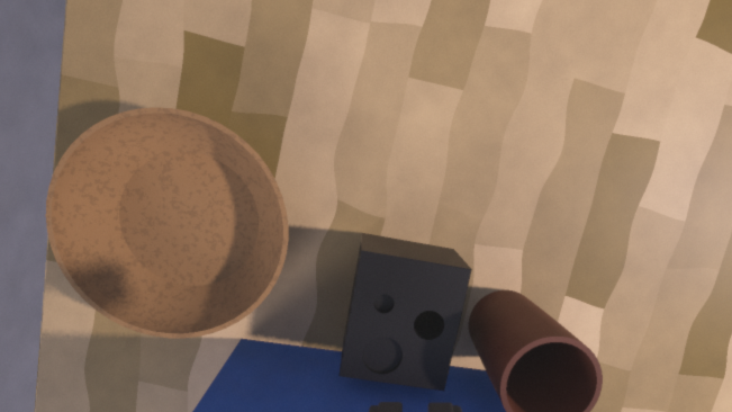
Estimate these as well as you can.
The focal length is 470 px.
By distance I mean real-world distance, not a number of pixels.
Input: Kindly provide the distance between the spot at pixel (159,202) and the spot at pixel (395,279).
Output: Around 160 mm.
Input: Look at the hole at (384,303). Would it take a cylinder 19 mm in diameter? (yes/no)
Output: No.
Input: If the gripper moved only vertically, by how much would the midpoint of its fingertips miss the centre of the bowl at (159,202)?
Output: Around 139 mm.
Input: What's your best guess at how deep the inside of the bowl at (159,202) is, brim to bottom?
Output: Around 31 mm.
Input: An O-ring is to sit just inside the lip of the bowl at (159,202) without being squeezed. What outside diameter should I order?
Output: Around 128 mm.
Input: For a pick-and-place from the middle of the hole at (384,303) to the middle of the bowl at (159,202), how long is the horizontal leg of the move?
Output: Around 129 mm.
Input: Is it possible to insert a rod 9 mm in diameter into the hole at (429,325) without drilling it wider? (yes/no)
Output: Yes.
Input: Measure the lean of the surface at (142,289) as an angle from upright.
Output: Around 41 degrees.
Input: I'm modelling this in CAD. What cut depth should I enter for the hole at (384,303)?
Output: Around 6 mm.
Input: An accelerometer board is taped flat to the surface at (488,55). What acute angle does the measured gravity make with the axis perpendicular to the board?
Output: Around 0 degrees.
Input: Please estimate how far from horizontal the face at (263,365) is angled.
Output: Around 90 degrees.
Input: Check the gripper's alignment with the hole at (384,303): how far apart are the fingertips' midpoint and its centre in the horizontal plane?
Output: Around 12 mm.
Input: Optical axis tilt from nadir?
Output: Around 7 degrees.
